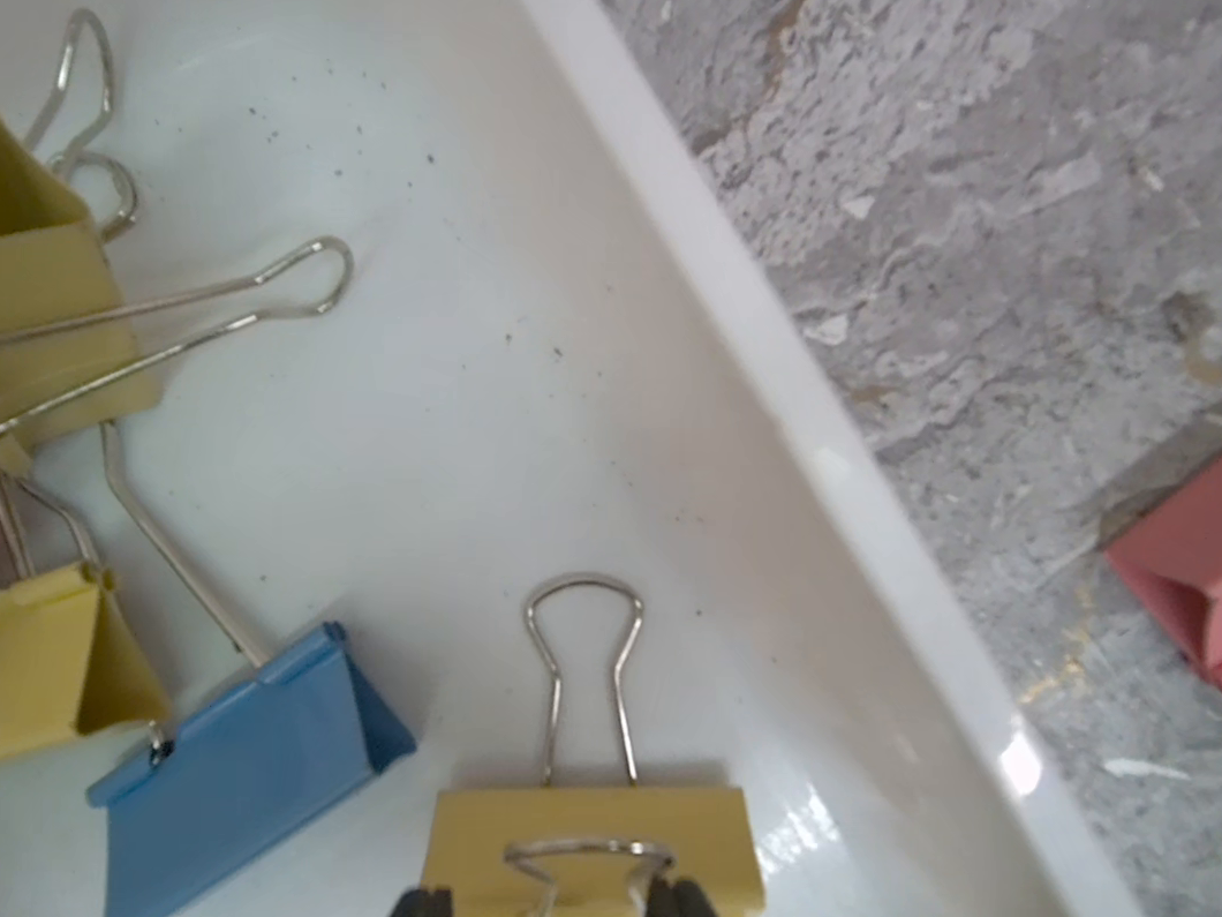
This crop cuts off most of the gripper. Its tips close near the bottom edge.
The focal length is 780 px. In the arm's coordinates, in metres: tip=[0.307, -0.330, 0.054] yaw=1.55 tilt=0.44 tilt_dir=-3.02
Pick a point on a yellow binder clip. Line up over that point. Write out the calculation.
Yellow binder clip: at (526, 847)
Spot straight below the gripper: (561, 804)
Offset right in the picture ≈ -0.006 m
Offset up in the picture ≈ -0.005 m
Picture right, in the arm's axes = (cos(yaw), sin(yaw)) = (cos(1.55), sin(1.55)) = (0.021, 1.000)
Picture up, in the arm's axes = (-sin(yaw), cos(yaw)) = (-1.000, 0.021)
Move = offset right × picture right + offset up × picture up = -0.006 × (0.021, 1.000) + (-0.005) × (-1.000, 0.021) = (0.005, -0.006) m
Goal = tip + move = (0.307, -0.330) + (0.005, -0.006) = (0.312, -0.336) m
Distance to move = √(0.005² + (-0.006)²) = 0.008 m
Lined up before the move (within 0.02 m)? 0.008 < 0.02, so yes
